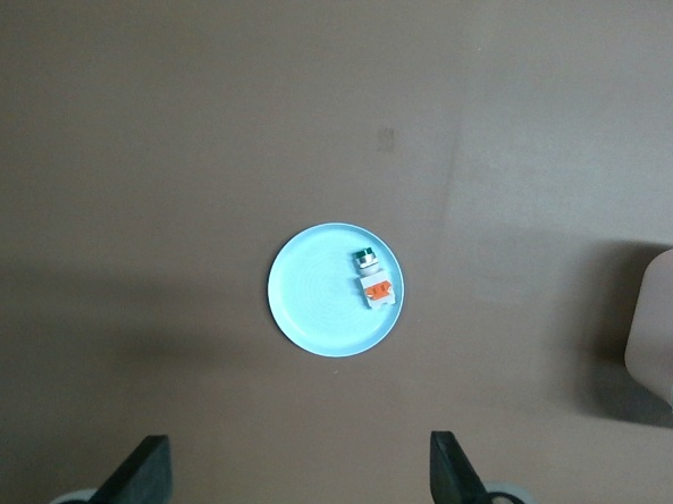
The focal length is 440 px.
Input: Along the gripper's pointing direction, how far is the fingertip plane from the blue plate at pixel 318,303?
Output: 17.7 inches
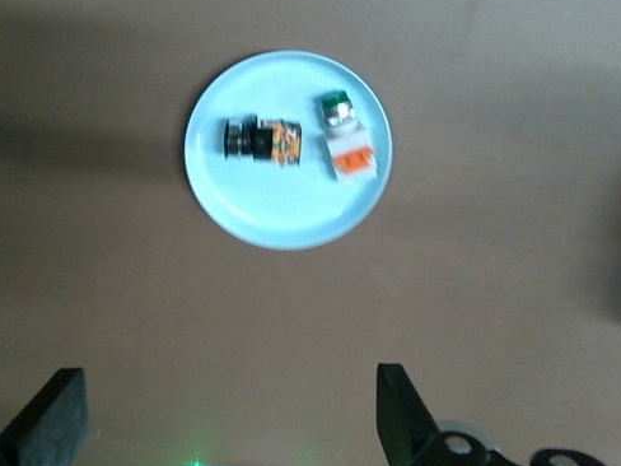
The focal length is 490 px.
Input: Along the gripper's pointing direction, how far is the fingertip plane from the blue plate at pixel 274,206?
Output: 12.3 inches
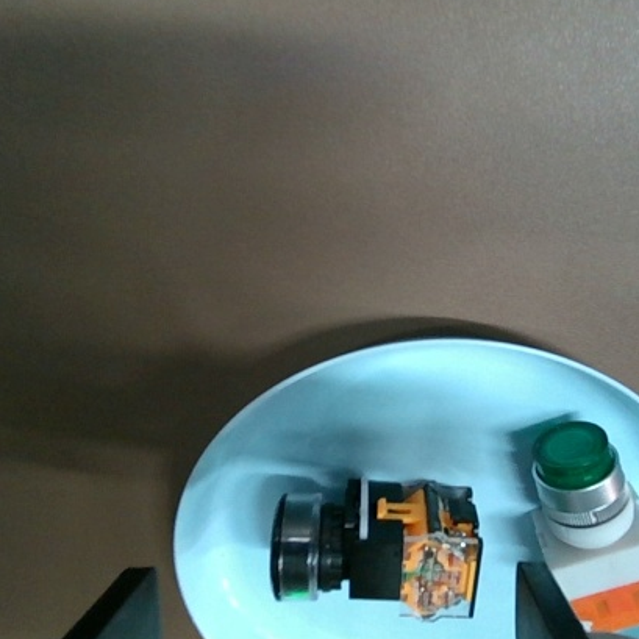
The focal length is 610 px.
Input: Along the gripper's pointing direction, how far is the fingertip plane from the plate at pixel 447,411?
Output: 1.4 inches
